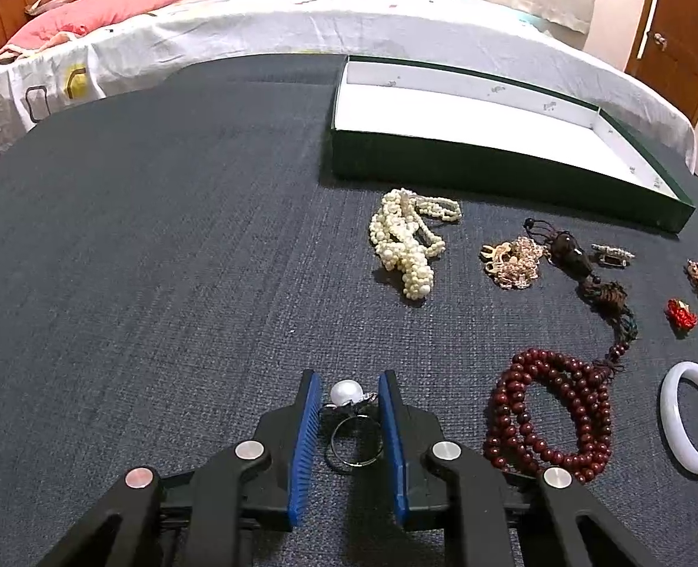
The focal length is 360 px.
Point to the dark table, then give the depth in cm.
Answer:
(113, 265), 17.3 cm

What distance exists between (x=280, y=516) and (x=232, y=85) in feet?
1.40

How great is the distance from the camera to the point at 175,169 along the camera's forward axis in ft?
0.77

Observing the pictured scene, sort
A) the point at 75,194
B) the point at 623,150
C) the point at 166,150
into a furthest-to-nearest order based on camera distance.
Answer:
the point at 623,150 > the point at 166,150 > the point at 75,194

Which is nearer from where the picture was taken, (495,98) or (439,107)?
(439,107)

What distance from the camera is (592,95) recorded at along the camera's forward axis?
1.623 ft

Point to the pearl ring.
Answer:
(349,418)

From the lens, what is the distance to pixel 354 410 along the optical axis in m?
0.13

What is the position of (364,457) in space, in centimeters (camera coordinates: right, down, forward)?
(0.6, 6.2, 12.0)

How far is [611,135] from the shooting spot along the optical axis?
0.33 meters

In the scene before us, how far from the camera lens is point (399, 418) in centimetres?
8.9

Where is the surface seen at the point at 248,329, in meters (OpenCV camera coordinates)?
(-0.044, 0.020, 0.152)

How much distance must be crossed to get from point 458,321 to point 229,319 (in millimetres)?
104

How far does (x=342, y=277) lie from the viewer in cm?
17.4

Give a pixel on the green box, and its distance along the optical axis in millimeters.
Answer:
[497, 171], 216 millimeters

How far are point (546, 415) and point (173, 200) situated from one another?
0.24 meters

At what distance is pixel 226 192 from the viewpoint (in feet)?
0.71

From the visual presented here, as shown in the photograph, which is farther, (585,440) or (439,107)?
(439,107)

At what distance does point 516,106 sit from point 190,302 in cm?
40.7

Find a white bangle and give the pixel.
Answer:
(695,417)

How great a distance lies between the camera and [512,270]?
18.0cm
